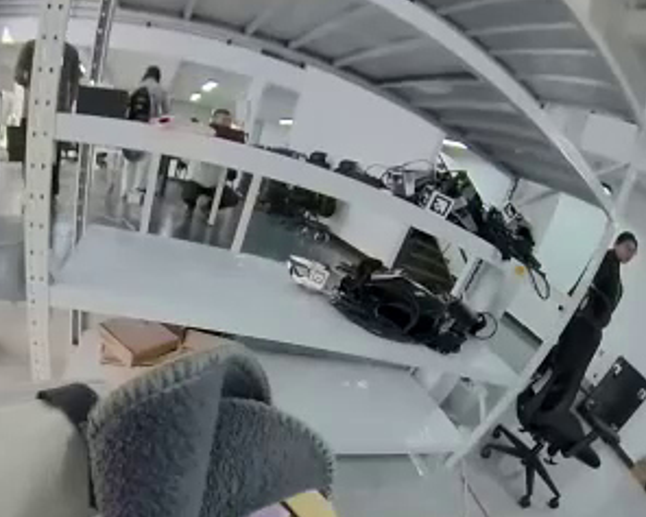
**Question:** Looking at this photo, is the point located at [188, 448] or the spot at pixel [378, 249] farther from where the picture was taken? Reply in plain English.
**Answer:** Probably the spot at pixel [378, 249].

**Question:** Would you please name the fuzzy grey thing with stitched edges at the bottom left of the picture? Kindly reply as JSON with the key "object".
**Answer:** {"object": "fuzzy grey fabric item with stitched edges"}

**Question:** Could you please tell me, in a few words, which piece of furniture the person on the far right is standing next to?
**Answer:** A black office chair

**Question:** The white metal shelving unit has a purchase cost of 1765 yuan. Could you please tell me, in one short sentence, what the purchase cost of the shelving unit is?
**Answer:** The shelving unit's purchase cost is 1765 yuan.

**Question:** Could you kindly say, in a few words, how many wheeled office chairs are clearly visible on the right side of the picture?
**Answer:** One office chair

